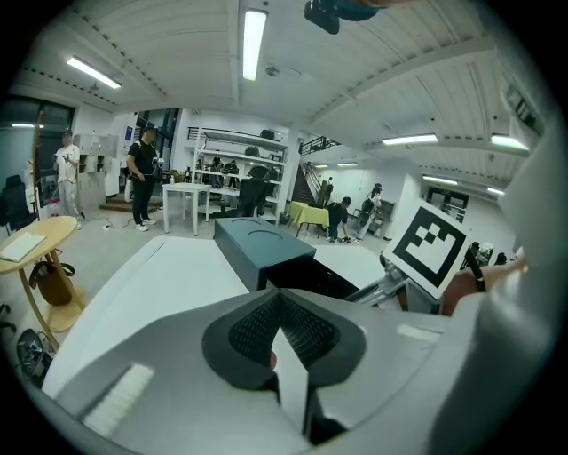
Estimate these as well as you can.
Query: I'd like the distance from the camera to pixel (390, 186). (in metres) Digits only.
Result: 3.73
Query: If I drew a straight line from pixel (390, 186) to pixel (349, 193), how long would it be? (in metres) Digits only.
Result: 1.79
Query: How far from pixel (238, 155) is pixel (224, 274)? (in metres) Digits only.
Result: 2.73
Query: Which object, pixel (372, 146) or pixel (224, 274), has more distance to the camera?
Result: pixel (372, 146)
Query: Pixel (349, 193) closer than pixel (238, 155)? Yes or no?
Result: No
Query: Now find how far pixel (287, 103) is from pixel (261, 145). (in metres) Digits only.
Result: 1.17
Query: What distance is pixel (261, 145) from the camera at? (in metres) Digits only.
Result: 2.80
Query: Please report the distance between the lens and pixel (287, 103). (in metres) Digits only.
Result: 2.41
